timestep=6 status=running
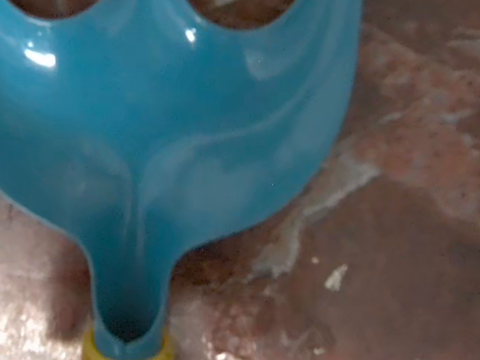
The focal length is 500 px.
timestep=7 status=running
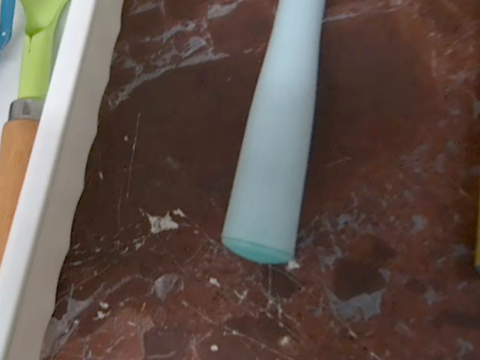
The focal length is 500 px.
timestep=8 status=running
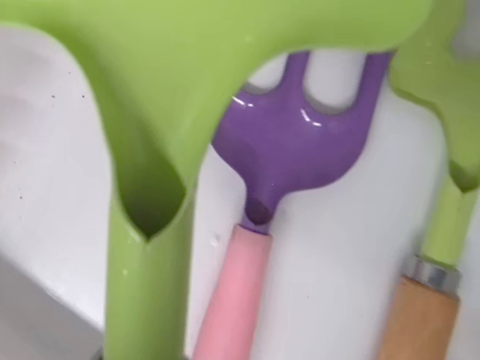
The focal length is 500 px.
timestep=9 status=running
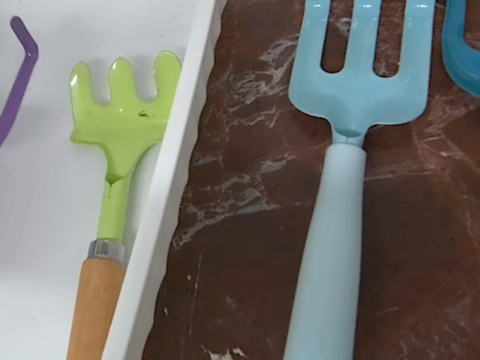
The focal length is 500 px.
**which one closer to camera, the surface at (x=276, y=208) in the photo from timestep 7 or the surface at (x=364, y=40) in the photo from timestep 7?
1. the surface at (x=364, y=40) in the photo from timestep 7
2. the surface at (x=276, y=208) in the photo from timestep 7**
2

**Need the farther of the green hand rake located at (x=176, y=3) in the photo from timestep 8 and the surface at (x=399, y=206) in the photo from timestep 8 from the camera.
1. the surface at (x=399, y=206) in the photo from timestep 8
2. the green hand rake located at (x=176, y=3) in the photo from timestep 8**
1

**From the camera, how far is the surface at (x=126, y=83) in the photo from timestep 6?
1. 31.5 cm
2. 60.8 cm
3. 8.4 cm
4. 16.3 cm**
3

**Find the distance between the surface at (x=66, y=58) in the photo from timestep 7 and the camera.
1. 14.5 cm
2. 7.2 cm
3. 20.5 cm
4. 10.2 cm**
1

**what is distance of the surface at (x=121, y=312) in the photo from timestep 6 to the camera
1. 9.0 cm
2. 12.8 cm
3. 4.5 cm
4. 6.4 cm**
1

